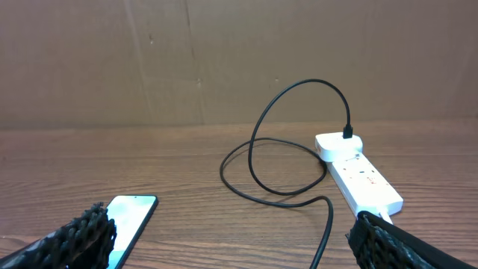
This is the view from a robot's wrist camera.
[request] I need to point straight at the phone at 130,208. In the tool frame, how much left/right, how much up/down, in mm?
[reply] Left by 161 mm, down by 181 mm.
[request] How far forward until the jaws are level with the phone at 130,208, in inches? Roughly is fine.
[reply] 8 in.
